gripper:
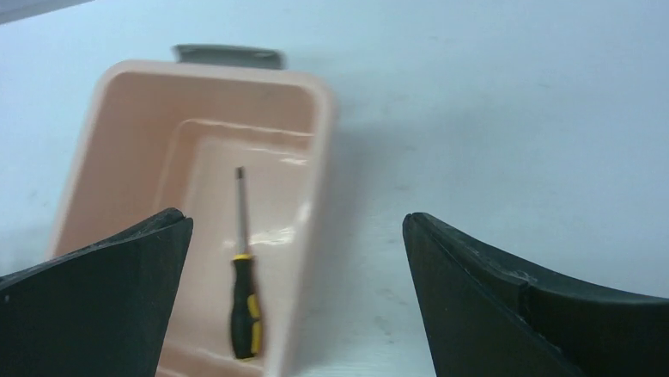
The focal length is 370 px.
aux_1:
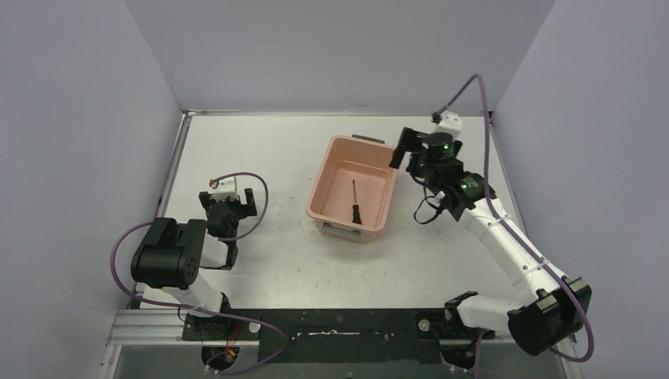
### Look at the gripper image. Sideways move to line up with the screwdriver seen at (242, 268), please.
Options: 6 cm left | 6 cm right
6 cm left

